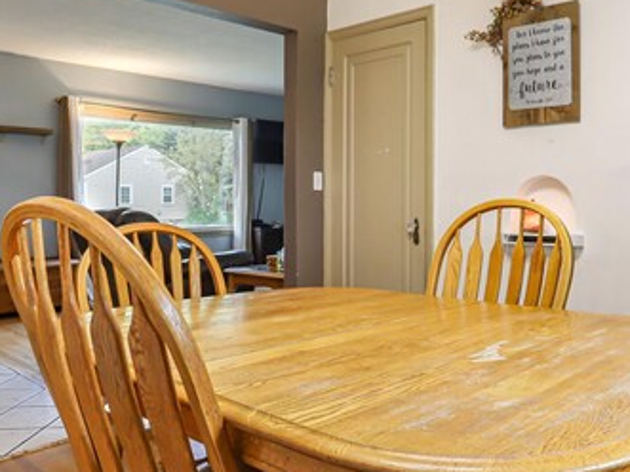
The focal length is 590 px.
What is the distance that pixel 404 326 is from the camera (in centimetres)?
131

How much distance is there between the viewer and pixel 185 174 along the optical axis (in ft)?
24.1

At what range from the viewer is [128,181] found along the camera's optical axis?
6827 mm

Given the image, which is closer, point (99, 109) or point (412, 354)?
point (412, 354)

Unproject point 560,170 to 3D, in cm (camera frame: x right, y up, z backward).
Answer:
(111, 30, -254)

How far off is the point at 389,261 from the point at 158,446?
2616 millimetres

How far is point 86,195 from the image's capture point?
6.48 meters

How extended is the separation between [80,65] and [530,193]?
16.9 feet

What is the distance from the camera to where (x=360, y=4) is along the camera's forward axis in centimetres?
341

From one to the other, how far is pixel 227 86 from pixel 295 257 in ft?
14.8

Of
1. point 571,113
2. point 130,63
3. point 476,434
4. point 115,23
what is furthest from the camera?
point 130,63

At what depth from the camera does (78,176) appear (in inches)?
243

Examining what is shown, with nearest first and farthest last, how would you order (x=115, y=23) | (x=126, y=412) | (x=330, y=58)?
(x=126, y=412), (x=330, y=58), (x=115, y=23)

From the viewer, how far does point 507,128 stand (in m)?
2.73

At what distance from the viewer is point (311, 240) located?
3.58 metres

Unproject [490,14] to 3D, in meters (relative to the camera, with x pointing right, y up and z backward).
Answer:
(0.86, 1.08, -2.78)

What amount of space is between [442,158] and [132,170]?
4671 millimetres

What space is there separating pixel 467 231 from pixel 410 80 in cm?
89

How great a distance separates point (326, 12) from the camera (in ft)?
11.8

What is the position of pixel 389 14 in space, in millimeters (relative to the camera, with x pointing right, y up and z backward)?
(421, 1229, -3242)

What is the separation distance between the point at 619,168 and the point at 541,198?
0.40 metres

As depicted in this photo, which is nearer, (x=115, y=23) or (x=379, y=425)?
(x=379, y=425)

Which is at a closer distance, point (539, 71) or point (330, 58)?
point (539, 71)
